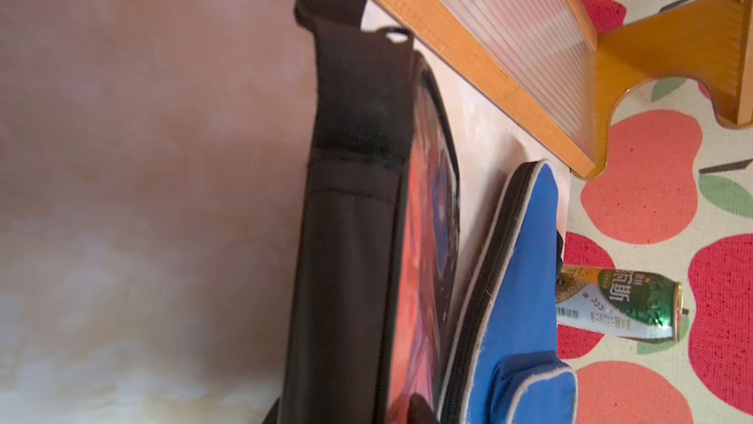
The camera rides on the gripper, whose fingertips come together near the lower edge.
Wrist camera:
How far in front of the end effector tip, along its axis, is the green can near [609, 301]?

Around 19.9 cm to go.

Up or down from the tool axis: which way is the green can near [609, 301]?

Move the gripper down.

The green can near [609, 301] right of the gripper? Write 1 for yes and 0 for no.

1

